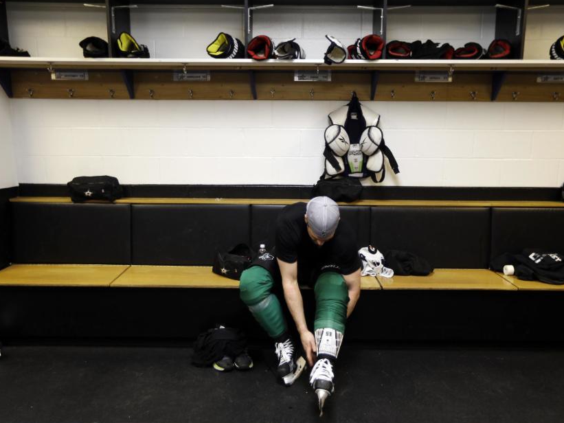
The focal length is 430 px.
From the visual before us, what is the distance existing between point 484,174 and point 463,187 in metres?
0.18

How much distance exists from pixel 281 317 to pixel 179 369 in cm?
64

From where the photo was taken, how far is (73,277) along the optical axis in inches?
105

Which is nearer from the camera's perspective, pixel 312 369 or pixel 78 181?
pixel 312 369

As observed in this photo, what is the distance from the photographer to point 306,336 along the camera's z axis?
2.04 metres

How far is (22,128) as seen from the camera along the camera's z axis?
10.4 ft

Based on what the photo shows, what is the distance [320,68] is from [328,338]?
1791 millimetres

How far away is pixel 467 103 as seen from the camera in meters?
3.06

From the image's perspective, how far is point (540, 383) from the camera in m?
2.24

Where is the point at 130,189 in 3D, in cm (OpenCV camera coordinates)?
(-112, -16, 320)

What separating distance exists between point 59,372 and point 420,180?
2620 millimetres

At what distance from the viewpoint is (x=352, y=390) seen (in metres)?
2.18

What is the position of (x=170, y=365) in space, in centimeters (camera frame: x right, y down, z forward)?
(-63, 87, 244)

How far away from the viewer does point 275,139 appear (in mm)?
3156

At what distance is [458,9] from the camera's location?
297cm

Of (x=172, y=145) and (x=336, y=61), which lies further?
(x=172, y=145)

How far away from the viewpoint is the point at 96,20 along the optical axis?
120 inches

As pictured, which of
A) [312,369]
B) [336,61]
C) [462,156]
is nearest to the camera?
[312,369]

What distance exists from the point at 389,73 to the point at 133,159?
1955 millimetres

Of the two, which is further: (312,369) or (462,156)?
(462,156)

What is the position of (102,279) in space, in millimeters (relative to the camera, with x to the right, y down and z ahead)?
(-1092, 411, 2632)

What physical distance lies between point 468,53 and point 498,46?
0.18 meters

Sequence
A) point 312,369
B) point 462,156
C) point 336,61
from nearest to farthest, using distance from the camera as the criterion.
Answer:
point 312,369 < point 336,61 < point 462,156
